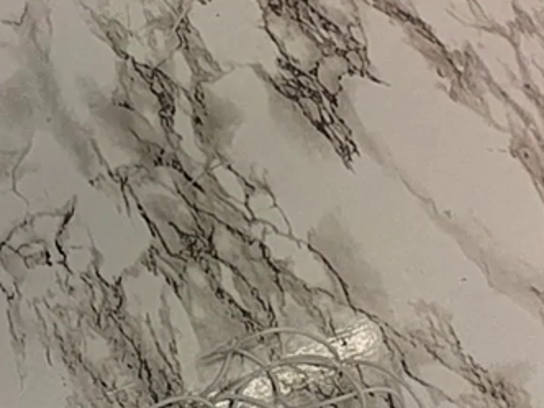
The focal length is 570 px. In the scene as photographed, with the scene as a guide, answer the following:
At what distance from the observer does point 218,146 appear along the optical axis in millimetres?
268

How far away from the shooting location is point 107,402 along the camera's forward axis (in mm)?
216

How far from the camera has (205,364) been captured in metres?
0.229

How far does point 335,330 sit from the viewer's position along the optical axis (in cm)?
24.5

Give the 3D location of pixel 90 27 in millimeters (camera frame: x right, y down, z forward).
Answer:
(-95, -96, 283)

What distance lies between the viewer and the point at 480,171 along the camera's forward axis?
29.0 cm

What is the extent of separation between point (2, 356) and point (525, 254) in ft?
0.842

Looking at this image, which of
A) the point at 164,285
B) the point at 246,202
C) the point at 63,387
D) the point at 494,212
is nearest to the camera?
the point at 63,387

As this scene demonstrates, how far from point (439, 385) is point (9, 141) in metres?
0.233

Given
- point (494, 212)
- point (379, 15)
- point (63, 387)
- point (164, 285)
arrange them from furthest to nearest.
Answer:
point (379, 15)
point (494, 212)
point (164, 285)
point (63, 387)

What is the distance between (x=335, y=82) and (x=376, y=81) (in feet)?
0.078

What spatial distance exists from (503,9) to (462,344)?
0.731 ft

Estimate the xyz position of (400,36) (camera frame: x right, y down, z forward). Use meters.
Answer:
(0.077, -0.096, 0.316)

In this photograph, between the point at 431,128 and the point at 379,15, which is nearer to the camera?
the point at 431,128

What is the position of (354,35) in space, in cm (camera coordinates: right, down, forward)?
(4.9, -9.4, 31.0)

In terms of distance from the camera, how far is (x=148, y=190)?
0.832 ft

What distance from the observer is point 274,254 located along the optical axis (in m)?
0.253

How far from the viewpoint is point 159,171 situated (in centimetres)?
25.8

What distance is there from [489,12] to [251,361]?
0.265 meters

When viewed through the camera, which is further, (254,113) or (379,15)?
(379,15)

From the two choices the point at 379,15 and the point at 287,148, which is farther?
the point at 379,15

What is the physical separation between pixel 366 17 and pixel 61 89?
177 mm

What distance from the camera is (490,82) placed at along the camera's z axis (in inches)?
12.43
